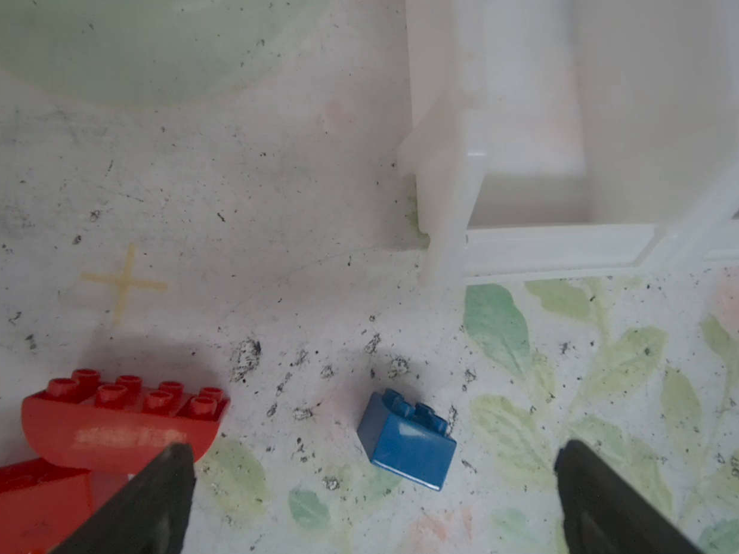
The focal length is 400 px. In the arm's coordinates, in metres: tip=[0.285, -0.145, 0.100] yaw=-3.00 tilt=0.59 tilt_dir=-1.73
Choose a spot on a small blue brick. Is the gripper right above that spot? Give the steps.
Small blue brick: at (401, 432)
Going straight down, the gripper lands at: (340, 378)
Error right in the picture ≈ 0.021 m
Error up in the picture ≈ -0.014 m
Picture right, in the arm's axes = (cos(yaw), sin(yaw)) = (cos(-3.00), sin(-3.00)) = (-0.990, -0.141)
Picture up, in the arm's axes = (-sin(yaw), cos(yaw)) = (0.141, -0.990)
Move = error right · picture right + error up · picture up = 0.021 · (-0.990, -0.141) + (-0.014) · (0.141, -0.990) = (-0.023, 0.011) m
Goal = tip + move = (0.285, -0.145) + (-0.023, 0.011) = (0.262, -0.134) m
Distance to move = √((-0.023)² + 0.011²) = 0.025 m
Lined up (within 0.02 m)? 0.025 ≥ 0.02, so no
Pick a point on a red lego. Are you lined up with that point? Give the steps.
Red lego: at (91, 424)
Going straight down, the gripper lands at: (340, 378)
Error right in the picture ≈ -0.089 m
Error up in the picture ≈ -0.005 m
Picture right, in the arm's axes = (cos(yaw), sin(yaw)) = (cos(-3.00), sin(-3.00)) = (-0.990, -0.141)
Picture up, in the arm's axes = (-sin(yaw), cos(yaw)) = (0.141, -0.990)
Move = error right · picture right + error up · picture up = -0.089 · (-0.990, -0.141) + (-0.005) · (0.141, -0.990) = (0.087, 0.017) m
Goal = tip + move = (0.285, -0.145) + (0.087, 0.017) = (0.372, -0.128) m
Distance to move = √(0.087² + 0.017²) = 0.089 m
Lined up (within 0.02 m)? 0.089 ≥ 0.02, so no
